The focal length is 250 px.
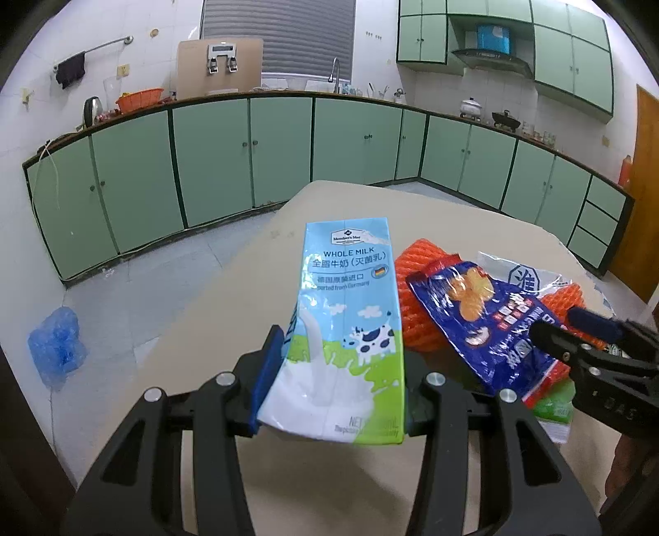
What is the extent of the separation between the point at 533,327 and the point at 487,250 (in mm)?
230

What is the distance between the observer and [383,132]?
182.2 cm

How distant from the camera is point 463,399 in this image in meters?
0.063

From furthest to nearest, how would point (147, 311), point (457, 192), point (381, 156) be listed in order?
point (457, 192), point (381, 156), point (147, 311)

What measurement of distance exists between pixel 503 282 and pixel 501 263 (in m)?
0.046

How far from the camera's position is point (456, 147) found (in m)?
1.983

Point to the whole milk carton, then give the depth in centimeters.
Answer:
[344, 326], 10.1 centimeters

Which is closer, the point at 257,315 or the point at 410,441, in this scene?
the point at 410,441

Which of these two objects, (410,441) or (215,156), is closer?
(410,441)

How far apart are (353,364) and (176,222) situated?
1.459m

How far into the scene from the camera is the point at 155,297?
90.2cm

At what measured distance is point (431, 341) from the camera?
168 millimetres

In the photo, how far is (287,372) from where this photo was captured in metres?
0.087

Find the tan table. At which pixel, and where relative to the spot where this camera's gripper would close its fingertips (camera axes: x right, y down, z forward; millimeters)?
[330,206], offset (-3, -138, 271)

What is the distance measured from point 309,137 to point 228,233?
2.614 feet

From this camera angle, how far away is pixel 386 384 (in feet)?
0.255

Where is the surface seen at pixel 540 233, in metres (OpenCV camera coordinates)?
(0.438, -0.078, 0.394)

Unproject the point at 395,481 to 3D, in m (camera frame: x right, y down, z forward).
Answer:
(0.037, 0.123, 0.106)

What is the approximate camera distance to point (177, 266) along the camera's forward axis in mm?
1094
